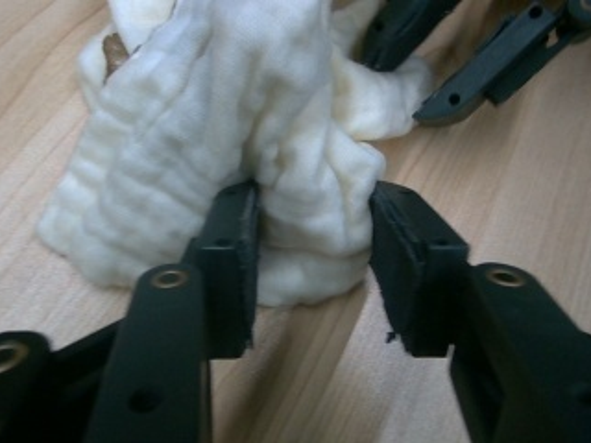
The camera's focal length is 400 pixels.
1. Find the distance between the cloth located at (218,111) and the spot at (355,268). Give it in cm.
4.7cm
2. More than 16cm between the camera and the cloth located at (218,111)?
no
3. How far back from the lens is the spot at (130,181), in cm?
8.6cm
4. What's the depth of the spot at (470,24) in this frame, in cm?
16.0cm
